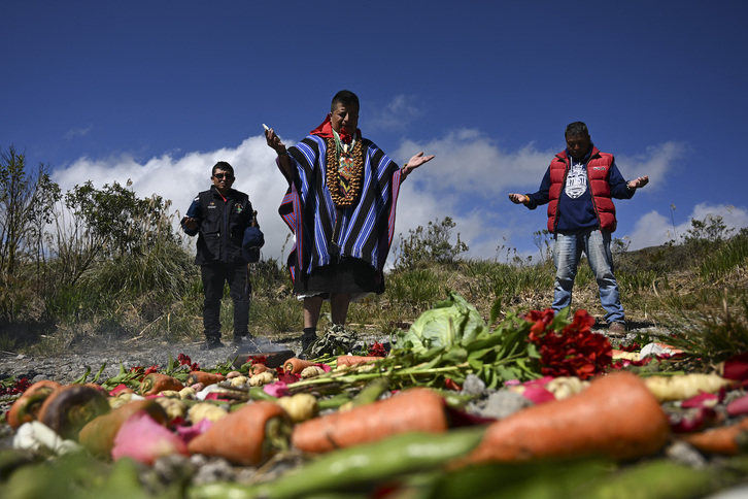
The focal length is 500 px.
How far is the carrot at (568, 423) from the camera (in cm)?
91.9
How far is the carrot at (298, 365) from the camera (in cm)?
254.9
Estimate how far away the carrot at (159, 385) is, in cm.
217.0
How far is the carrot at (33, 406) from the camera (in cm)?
153.8
